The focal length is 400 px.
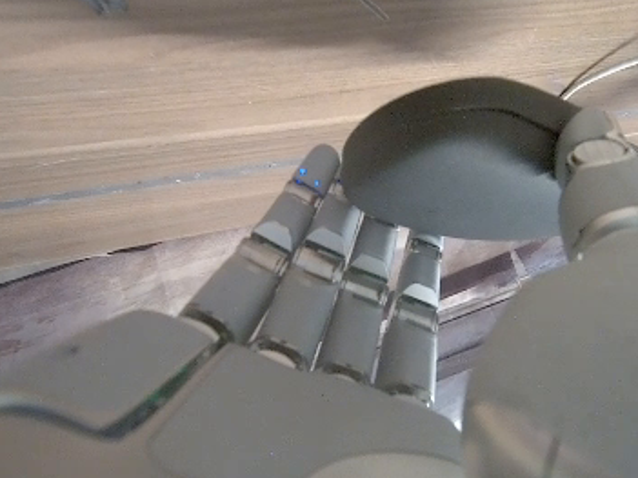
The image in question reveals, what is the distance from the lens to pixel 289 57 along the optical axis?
0.219 meters

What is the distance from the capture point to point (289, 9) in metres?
0.185

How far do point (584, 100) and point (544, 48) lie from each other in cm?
15.6

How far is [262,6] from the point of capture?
180 millimetres

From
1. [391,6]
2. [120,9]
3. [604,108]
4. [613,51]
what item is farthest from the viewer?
[604,108]

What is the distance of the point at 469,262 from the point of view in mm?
656

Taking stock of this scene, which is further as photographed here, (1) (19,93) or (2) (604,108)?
(2) (604,108)

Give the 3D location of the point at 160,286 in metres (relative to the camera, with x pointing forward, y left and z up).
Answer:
(0.598, 0.218, -0.064)

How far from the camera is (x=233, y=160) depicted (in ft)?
1.142

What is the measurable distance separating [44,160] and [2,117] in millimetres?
61

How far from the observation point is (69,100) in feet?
0.727

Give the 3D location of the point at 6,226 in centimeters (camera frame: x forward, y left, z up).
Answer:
(39.6, 27.1, 0.8)

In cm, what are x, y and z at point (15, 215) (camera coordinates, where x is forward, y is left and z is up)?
(37.2, 24.8, 1.5)

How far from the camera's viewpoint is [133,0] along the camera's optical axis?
16.7cm

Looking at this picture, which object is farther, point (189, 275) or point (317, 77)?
point (189, 275)

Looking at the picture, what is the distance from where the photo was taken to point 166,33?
18.6 centimetres

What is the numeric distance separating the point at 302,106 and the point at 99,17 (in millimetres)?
125

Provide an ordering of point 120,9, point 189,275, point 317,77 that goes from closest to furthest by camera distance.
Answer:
point 120,9
point 317,77
point 189,275

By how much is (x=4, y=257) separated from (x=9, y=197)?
21.4cm

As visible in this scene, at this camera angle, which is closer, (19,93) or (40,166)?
(19,93)

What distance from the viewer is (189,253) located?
611mm

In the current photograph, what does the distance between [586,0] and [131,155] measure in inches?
11.51

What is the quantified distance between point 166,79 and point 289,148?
0.135 metres
